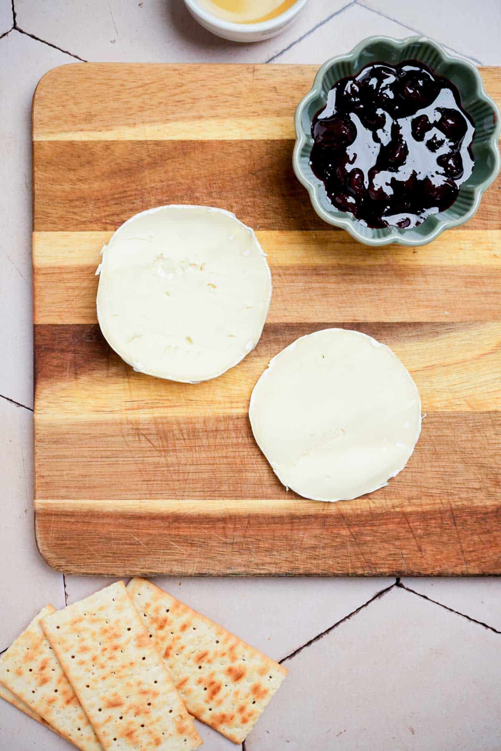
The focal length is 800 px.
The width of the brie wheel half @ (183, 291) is 11.0 centimeters.
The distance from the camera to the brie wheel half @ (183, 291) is 50.2 centimeters.
